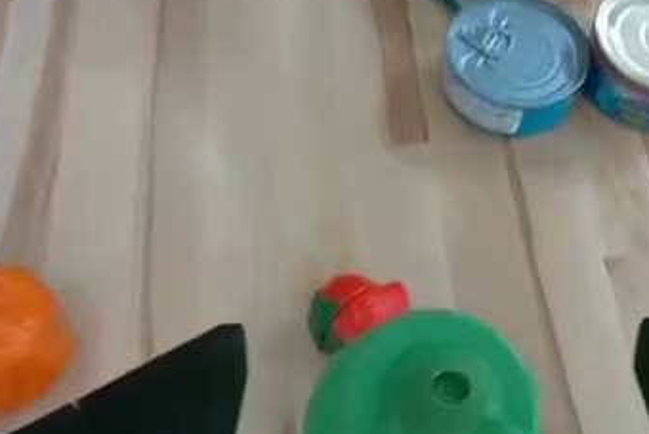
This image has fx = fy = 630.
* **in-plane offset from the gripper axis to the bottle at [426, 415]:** left by 0.005 m; down by 0.021 m
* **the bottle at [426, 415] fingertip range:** 0.025 m
